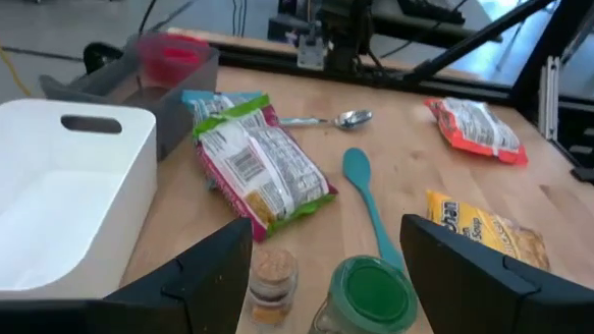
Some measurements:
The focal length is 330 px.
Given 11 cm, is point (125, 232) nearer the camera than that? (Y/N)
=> N
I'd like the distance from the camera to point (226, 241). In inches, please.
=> 3.3
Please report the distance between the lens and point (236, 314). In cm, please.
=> 8.9
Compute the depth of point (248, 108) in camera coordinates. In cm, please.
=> 37.8
